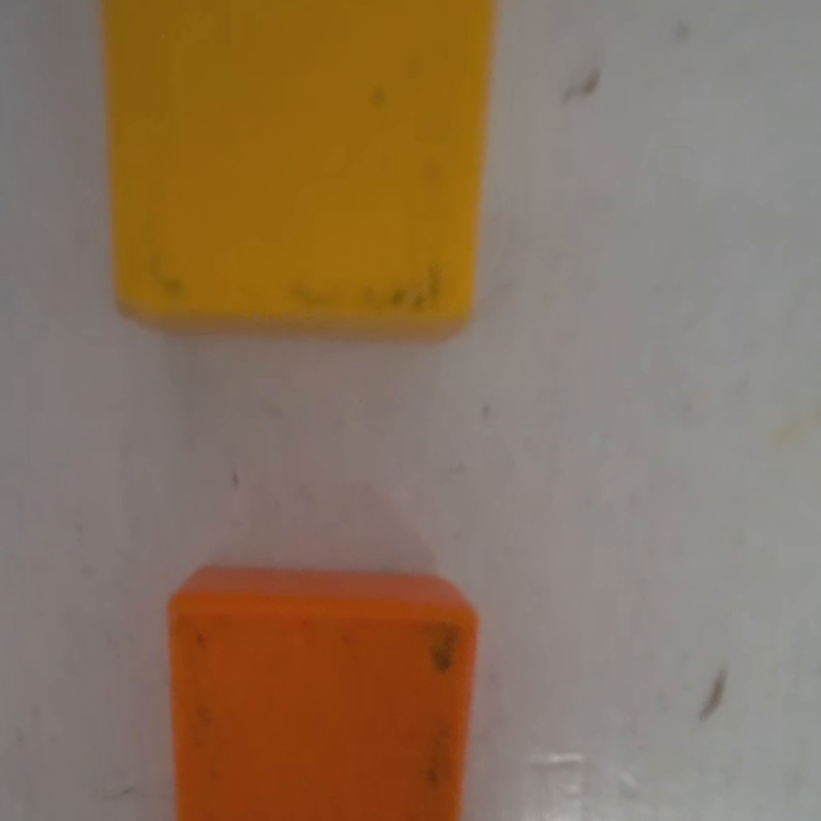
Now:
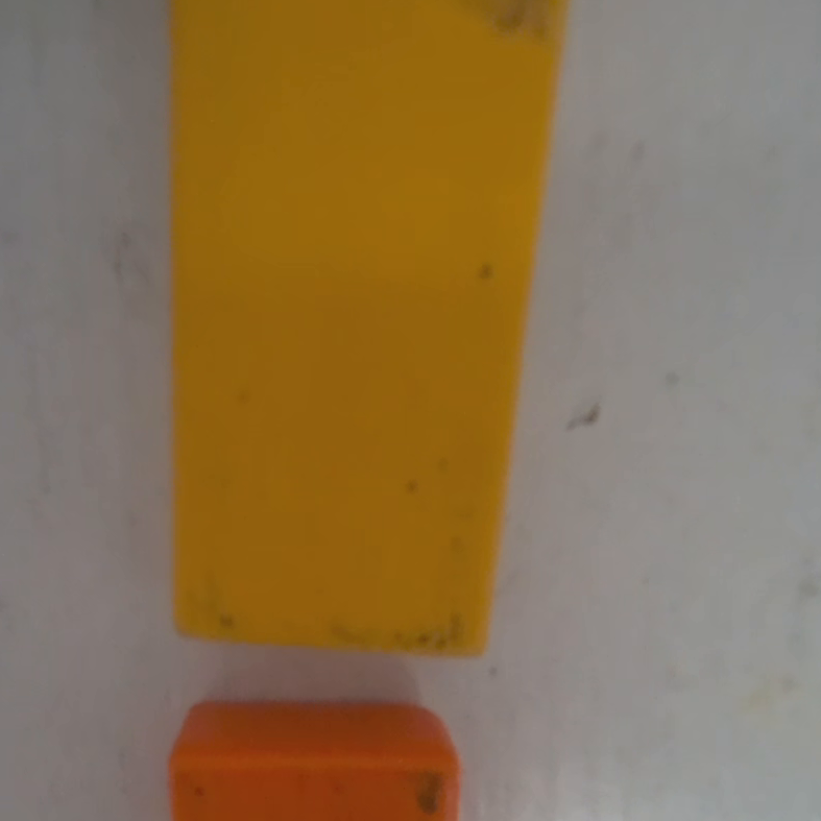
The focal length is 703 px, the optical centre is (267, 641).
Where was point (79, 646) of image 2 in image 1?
[32, 401]
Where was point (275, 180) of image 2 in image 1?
out of view
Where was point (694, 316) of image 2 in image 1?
out of view
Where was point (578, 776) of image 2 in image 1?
[585, 535]
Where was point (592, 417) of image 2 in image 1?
[593, 86]
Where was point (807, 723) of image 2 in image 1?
out of view
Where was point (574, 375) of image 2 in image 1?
[573, 33]
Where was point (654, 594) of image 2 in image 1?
[667, 305]
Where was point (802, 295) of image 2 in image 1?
out of view
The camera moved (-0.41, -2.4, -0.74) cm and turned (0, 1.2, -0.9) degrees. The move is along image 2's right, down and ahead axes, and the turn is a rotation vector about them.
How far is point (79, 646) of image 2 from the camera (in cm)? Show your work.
Same point in image 1: (32, 401)
Lens distortion: small, but non-square pixels can throw off triangulation
Depth by eye ~ 7.8 cm
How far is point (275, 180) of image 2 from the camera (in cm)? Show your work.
Same point in image 1: out of view, so can't triangulate
Depth by eye ~ 5.6 cm
